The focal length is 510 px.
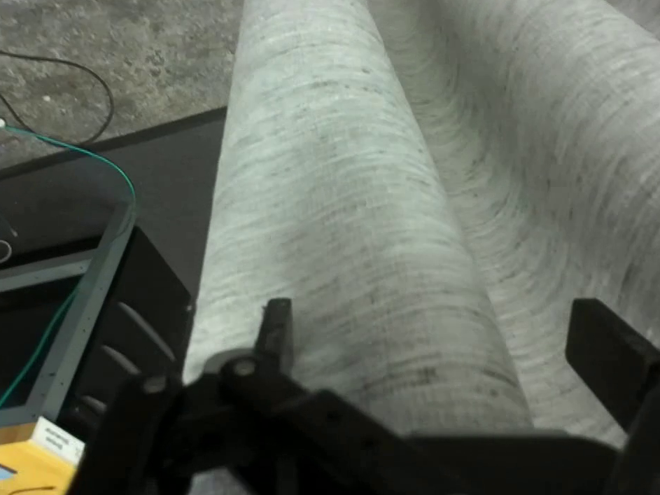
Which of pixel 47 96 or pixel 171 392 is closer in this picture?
pixel 171 392

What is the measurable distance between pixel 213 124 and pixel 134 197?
39.7cm

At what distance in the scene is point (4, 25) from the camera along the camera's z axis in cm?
128.4

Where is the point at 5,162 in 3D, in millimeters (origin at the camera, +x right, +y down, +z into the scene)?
(-992, -259, 1569)

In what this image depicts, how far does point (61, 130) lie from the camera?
1492mm

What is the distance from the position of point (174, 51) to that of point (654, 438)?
1427 mm

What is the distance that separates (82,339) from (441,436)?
4.593ft

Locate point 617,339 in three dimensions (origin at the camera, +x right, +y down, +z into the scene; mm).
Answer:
(74, 23, 131)

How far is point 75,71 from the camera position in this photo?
4.489 feet

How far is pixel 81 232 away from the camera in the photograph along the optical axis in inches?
68.95

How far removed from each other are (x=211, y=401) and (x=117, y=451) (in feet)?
0.085

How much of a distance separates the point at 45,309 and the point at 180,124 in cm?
72.6

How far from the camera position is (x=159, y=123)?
1475mm

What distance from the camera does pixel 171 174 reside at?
159.4 cm

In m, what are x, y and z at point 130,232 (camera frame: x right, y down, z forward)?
(-0.642, -0.050, 1.652)

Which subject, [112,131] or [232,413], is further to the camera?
[112,131]

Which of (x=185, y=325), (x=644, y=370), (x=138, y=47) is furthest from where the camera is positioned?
(x=185, y=325)

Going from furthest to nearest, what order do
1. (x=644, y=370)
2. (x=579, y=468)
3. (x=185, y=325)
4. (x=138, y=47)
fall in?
(x=185, y=325)
(x=138, y=47)
(x=644, y=370)
(x=579, y=468)

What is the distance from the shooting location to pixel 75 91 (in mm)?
1407

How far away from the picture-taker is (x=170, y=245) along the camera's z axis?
1808mm

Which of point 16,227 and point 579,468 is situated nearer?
point 579,468

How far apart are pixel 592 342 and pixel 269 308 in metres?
0.091

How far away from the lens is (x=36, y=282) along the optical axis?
5.195 feet
